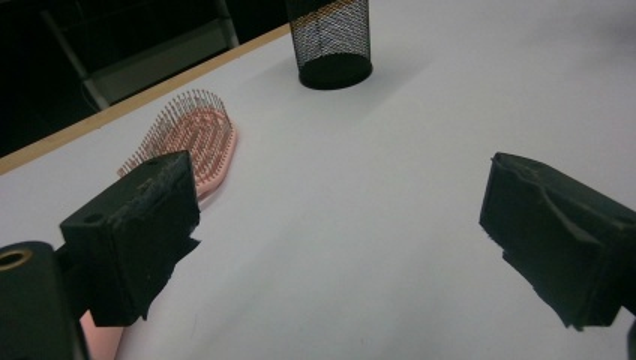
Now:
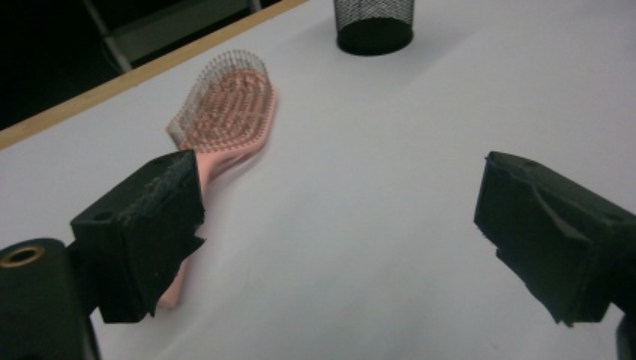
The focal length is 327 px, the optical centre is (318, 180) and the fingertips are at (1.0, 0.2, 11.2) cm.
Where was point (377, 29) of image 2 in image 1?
[337, 64]
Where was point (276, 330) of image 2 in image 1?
out of view
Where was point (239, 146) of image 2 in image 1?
[198, 183]
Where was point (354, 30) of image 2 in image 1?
[315, 66]
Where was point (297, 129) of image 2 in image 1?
[257, 165]
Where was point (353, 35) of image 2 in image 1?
[314, 70]
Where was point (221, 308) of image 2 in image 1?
out of view
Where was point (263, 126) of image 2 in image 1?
[221, 163]
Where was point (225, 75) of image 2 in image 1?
[184, 115]
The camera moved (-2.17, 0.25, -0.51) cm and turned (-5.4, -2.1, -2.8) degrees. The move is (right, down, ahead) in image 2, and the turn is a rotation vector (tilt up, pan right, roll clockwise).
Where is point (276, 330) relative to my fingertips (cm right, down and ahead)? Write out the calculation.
Same point in image 1: out of view, so can't triangulate
Depth by eye ≈ 15.7 cm
Right of the camera = (x − centre x) × depth / focal length = (276 − 318) × 15.7 / 327 = -2.0 cm
Down from the camera = (y − centre y) × depth / focal length = (330 − 180) × 15.7 / 327 = 7.2 cm
Offset = (right, down, depth) − fingertips = (-2.0, 7.2, 15.7) − (1.0, 0.2, 11.2) = (-3.0, 7.0, 4.5) cm
Would the fingertips close on that exact spot? no
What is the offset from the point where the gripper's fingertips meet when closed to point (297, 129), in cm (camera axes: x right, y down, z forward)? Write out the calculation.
Same point in image 1: (257, 165)
Lens distortion: small
With the camera's turn undone = (257, 165) rotated by (5.4, 2.1, 2.8) degrees = (270, 131)
Shift in x = 270 − 297 = -27 px
Pixels from centre = 270 − 318 = -48 px
Depth = (focal length × move right − pixels from centre × move ahead) / shift = (327 × (-2.17) − (-48) × (-0.51)) / (-27) = (-709.59 − 24.48) / (-27) = -734.07 / (-27) = 27.2 cm
Right of the camera = (x − centre x) × depth / focal length = (297 − 318) × 27.2 / 327 = -1.7 cm
Down from the camera = (y − centre y) × depth / focal length = (129 − 180) × 27.2 / 327 = -4.2 cm
Offset = (right, down, depth) − fingertips = (-1.7, -4.2, 27.2) − (1.0, 0.2, 11.2) = (-2.7, -4.4, 16.0) cm
Would the fingertips close on that exact spot? no
